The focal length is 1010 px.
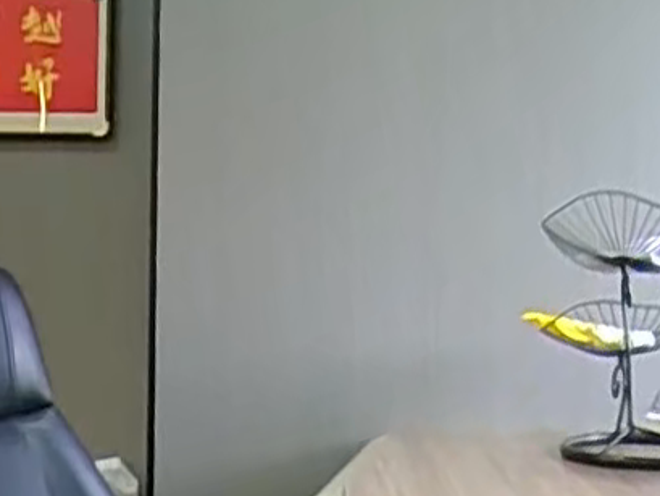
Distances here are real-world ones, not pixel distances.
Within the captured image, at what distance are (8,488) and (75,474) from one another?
125 mm

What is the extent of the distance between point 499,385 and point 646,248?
353 millimetres

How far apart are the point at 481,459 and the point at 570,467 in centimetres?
12.2

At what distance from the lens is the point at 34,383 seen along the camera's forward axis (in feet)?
5.203

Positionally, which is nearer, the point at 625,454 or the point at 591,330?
the point at 625,454

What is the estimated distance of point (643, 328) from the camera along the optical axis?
5.007 ft

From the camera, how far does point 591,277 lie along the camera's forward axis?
150.1 cm

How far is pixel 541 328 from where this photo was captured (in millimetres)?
1585

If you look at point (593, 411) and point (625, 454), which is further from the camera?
point (593, 411)

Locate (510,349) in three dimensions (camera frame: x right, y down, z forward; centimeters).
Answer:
(29.4, 16.5, 163.3)

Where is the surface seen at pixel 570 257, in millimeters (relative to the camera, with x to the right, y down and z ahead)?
(359, 14, 1496)

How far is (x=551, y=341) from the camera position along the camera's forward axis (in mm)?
1610

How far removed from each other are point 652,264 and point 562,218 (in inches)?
5.59

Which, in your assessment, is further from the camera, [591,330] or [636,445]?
[591,330]

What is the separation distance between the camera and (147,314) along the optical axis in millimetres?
2537

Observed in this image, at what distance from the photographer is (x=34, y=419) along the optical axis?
157.4cm

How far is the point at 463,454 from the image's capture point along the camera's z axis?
143.0cm

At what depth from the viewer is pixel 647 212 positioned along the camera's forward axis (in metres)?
1.443

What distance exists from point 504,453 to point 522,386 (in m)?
0.260

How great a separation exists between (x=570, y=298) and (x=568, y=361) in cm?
12.2

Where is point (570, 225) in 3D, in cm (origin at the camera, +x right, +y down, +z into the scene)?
(34.8, -3.3, 145.1)
